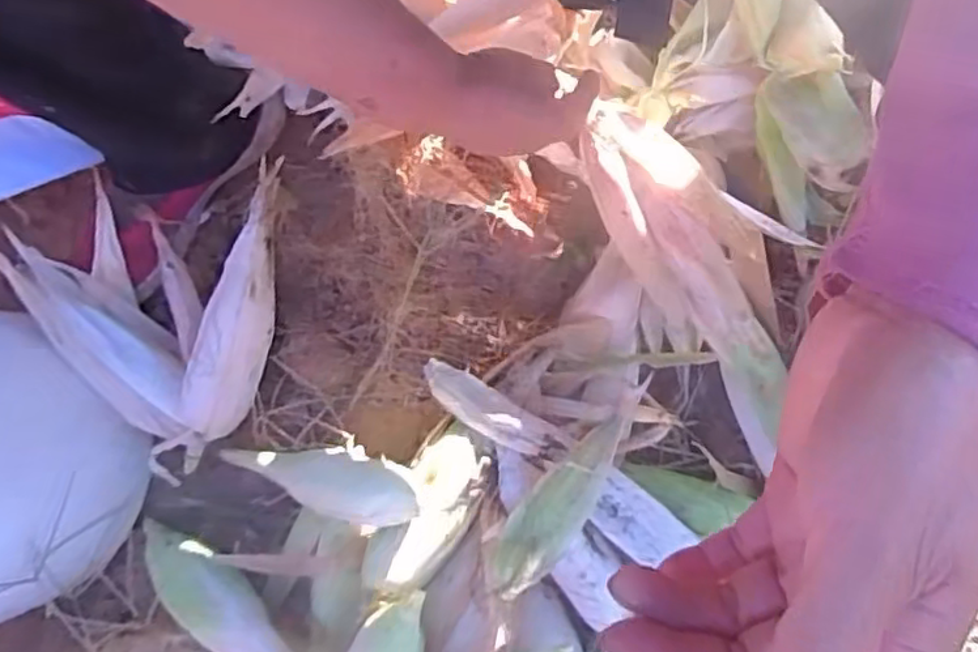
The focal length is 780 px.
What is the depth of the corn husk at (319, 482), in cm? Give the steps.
Edge pixels: (220, 452), (419, 511)
Real size ~ 17.5 cm
Size in pixels = sqrt((419 - 220)**2 + (511 - 452)**2) = 208 px
Depth = focal length * real size / size in pixels = 780 * 17.5 / 208 = 65.6 cm
